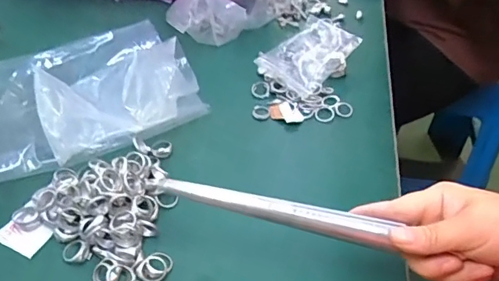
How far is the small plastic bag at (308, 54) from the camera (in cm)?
56.8
